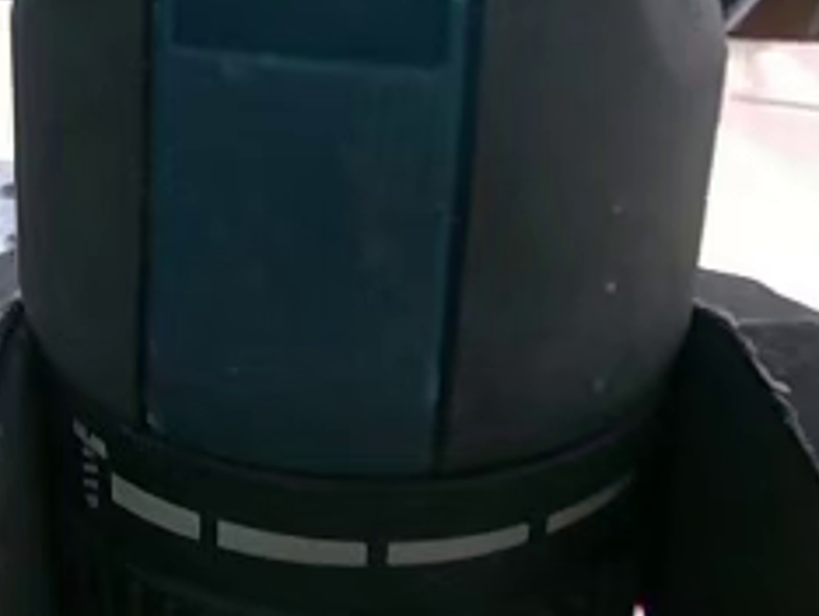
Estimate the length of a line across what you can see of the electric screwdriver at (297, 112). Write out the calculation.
Real span ≈ 3.5 cm
Endpoints: (19, 112), (715, 112)
Span in pixels = 715 - 19 = 696 px
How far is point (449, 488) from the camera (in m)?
0.070
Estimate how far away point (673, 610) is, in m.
0.082
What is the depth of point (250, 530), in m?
0.072
